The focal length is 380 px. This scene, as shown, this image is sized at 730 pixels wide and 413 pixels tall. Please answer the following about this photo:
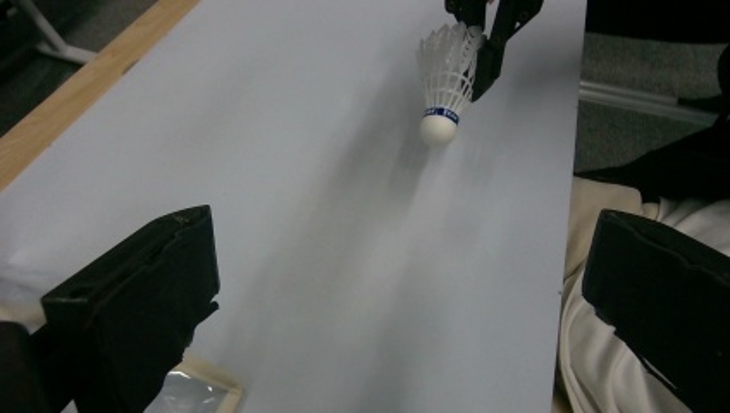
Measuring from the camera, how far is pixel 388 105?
385mm

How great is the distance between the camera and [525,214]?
1.010 feet

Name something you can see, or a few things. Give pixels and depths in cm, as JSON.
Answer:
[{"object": "shuttlecock", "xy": [443, 85], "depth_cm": 26.1}]

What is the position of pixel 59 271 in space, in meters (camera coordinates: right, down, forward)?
(-0.250, 0.052, 0.303)

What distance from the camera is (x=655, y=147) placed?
3.656 feet

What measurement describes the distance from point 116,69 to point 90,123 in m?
0.10

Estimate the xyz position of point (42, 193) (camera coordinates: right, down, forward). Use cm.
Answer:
(-30.4, -1.3, 34.8)

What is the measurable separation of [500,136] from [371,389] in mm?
251

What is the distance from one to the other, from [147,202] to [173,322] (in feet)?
1.02

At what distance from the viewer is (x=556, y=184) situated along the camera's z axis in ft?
1.05

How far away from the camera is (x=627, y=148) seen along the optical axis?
111.3 cm

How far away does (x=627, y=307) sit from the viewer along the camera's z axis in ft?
0.25

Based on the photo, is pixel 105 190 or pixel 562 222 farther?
pixel 105 190

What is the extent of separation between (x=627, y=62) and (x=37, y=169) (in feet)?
5.35

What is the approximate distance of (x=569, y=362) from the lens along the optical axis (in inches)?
11.42

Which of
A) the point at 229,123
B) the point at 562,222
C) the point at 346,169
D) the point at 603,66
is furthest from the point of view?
the point at 603,66

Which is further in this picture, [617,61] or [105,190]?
[617,61]

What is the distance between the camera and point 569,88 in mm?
388
